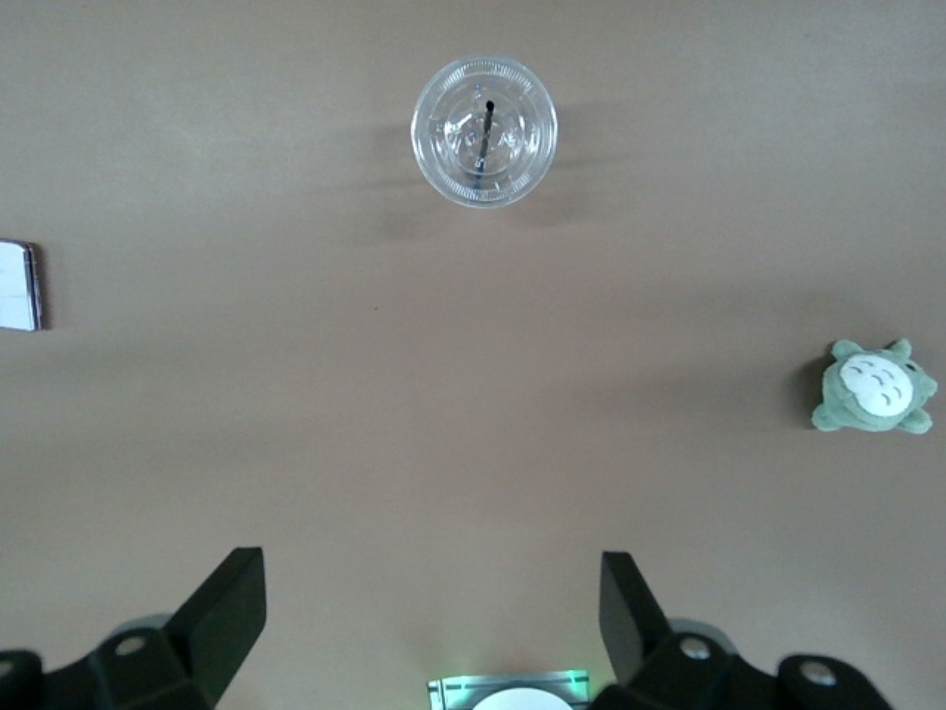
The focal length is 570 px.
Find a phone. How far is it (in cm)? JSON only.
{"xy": [21, 306], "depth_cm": 55.1}
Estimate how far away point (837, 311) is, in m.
0.563
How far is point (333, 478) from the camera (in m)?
0.619
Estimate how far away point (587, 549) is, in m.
0.642
